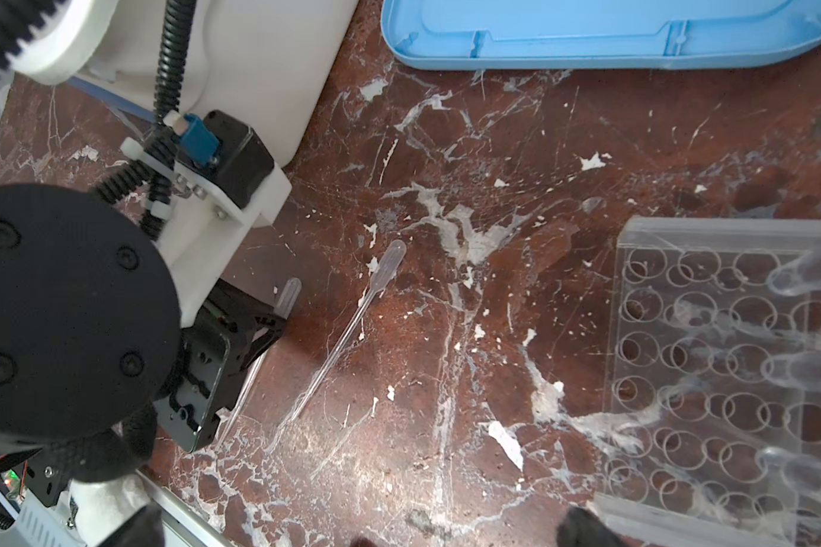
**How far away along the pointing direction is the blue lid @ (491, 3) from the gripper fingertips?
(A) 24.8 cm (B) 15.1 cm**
(A) 24.8 cm

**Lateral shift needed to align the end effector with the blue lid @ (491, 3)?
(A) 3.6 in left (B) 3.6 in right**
(B) 3.6 in right

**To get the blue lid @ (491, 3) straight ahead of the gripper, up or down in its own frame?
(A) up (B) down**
(A) up

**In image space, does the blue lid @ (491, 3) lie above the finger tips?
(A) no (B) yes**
(B) yes

